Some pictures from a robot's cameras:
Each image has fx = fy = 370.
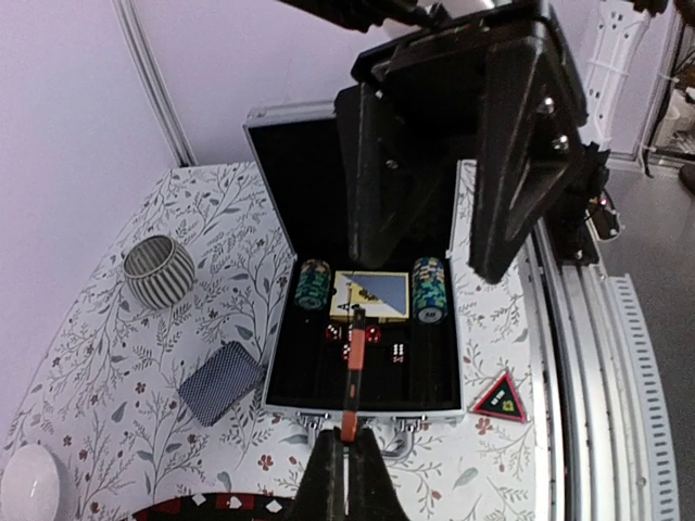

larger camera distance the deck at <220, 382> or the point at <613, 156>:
the point at <613, 156>
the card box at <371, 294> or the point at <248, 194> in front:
the card box at <371, 294>
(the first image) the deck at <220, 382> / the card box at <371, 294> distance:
0.202 m
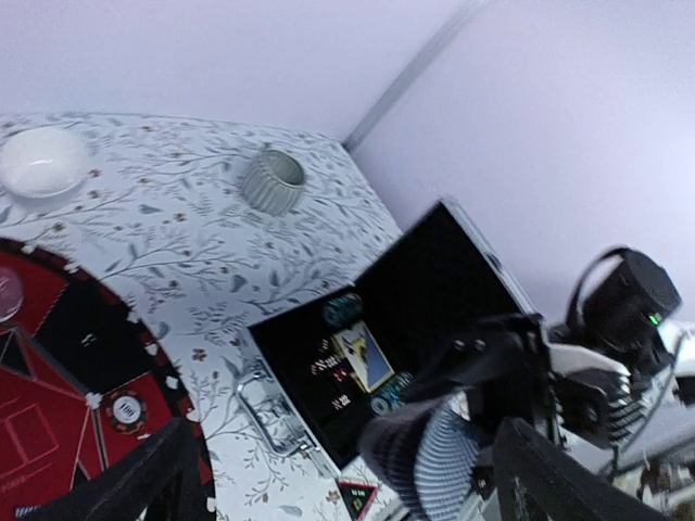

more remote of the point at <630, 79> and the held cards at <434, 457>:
the point at <630, 79>
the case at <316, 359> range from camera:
0.463 m
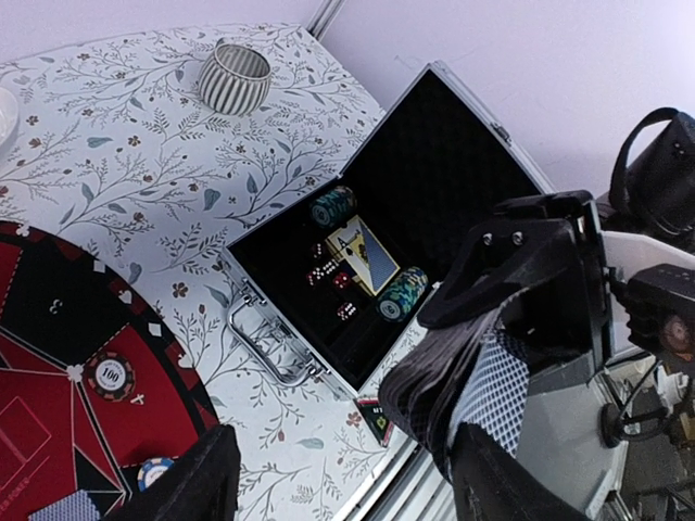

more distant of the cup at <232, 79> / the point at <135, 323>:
the cup at <232, 79>
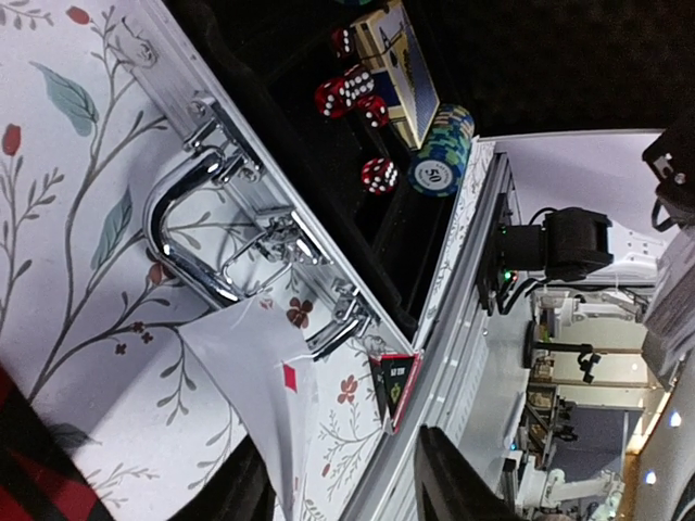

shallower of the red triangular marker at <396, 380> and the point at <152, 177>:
the point at <152, 177>
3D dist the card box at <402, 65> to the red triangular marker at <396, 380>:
0.202 m
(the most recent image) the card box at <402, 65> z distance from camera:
0.205 m
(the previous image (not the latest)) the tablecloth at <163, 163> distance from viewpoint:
0.395 m
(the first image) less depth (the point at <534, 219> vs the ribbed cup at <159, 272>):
the point at <534, 219>
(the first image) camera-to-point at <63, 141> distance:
0.482 m
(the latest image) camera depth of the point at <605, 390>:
3.686 m
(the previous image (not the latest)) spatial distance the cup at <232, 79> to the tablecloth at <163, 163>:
0.138 m
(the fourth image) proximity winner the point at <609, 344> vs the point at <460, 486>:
the point at <460, 486>
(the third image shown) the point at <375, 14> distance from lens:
0.685 m
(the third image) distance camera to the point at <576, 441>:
0.568 m
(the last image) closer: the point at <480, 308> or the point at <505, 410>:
the point at <480, 308>
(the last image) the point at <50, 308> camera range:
0.085 m
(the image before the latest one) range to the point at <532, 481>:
0.060 m
